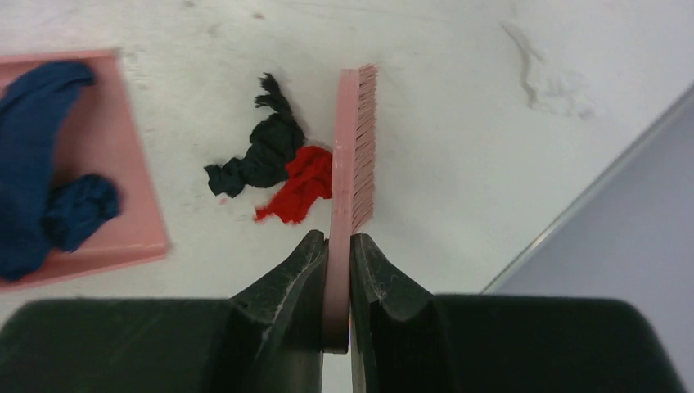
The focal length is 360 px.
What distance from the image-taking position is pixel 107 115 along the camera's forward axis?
228 mm

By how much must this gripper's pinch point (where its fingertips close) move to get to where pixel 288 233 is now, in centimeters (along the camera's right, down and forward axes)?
(-4.2, 1.2, 14.0)

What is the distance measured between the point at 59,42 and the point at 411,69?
0.222 metres

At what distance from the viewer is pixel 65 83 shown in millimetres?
199

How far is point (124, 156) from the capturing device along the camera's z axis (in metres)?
0.241

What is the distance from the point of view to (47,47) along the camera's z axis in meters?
0.207

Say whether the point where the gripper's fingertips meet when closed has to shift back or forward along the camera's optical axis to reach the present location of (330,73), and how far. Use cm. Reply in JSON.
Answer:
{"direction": "forward", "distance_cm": 9.5}

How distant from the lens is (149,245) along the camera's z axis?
0.888ft

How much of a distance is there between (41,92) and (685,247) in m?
0.472

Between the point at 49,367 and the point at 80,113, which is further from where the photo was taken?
the point at 80,113

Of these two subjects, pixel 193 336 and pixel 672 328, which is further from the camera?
pixel 672 328

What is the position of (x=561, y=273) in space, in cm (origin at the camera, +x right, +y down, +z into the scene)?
(22.1, 7.8, 35.8)

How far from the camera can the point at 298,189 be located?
26.7 centimetres

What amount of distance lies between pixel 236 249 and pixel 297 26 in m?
0.173

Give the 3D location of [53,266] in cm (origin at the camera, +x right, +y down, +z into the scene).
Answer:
(-21.6, 5.2, 26.1)

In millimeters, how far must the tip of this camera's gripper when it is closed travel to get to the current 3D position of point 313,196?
128

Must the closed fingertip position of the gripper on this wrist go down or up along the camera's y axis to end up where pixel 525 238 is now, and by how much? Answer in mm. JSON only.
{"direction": "down", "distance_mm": 23}

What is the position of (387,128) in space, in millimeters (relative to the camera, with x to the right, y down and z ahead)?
(33, -51, 270)

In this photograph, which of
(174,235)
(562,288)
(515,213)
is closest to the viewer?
(174,235)

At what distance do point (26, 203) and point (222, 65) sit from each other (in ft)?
0.473

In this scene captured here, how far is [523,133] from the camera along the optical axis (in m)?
0.294

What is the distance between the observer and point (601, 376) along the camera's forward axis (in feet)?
0.093

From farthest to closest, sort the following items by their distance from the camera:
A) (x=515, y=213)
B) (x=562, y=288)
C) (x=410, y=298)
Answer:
(x=562, y=288), (x=515, y=213), (x=410, y=298)

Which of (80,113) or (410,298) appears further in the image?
(80,113)

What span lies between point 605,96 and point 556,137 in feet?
0.167

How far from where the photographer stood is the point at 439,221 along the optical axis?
31.5 cm

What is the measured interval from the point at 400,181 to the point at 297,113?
0.327ft
